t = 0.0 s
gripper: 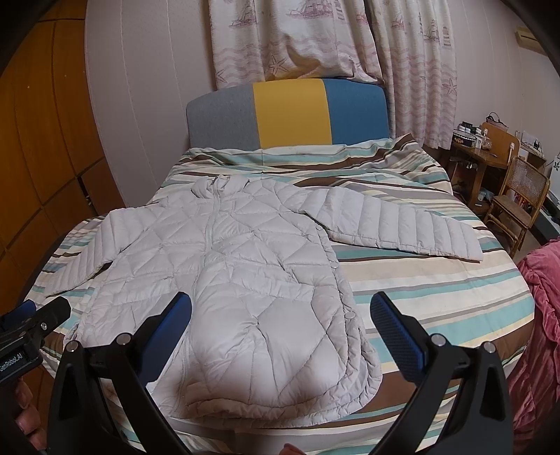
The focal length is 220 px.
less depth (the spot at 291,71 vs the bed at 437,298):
the bed at 437,298
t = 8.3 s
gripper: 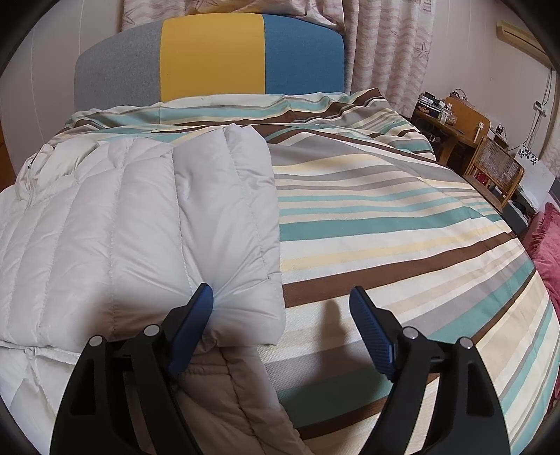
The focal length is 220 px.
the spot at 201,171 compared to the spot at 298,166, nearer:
the spot at 201,171
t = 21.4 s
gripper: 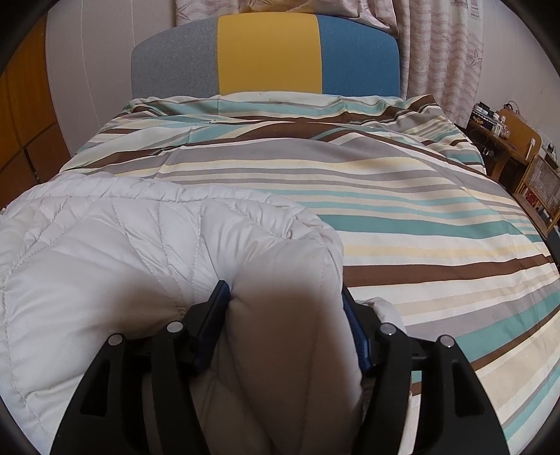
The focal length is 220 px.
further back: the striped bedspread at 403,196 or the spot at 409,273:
the striped bedspread at 403,196
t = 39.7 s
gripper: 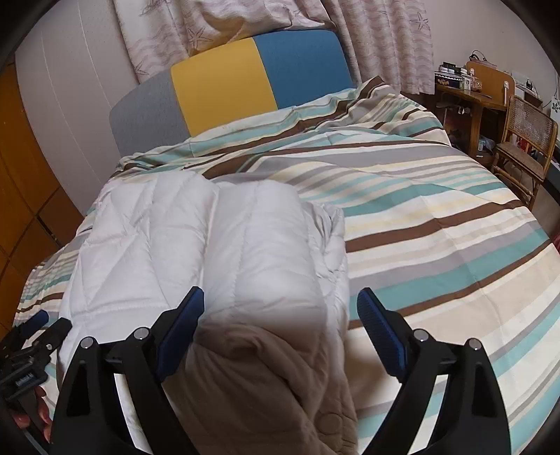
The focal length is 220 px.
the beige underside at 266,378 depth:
3.2 in
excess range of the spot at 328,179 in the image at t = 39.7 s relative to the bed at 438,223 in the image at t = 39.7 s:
3.1 in
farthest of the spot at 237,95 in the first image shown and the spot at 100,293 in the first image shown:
the spot at 237,95 in the first image shown
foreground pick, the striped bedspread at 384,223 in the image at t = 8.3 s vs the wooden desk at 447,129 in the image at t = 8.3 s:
the striped bedspread
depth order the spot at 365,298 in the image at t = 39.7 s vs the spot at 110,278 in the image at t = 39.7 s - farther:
the spot at 110,278 in the image at t = 39.7 s
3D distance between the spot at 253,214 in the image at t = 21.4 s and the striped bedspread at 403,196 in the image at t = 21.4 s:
6.5 in
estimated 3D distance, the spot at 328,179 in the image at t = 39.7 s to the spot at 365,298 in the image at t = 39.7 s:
8.2 in
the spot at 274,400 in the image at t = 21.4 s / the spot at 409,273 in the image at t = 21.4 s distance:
5.0 in
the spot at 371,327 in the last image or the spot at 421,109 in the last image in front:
the spot at 371,327 in the last image
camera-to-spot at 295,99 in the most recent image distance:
30.5 in
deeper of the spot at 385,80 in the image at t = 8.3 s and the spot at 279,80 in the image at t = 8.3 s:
the spot at 385,80 in the image at t = 8.3 s
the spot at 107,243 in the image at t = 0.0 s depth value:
16.4 in
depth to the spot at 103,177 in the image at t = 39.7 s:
43.3 in
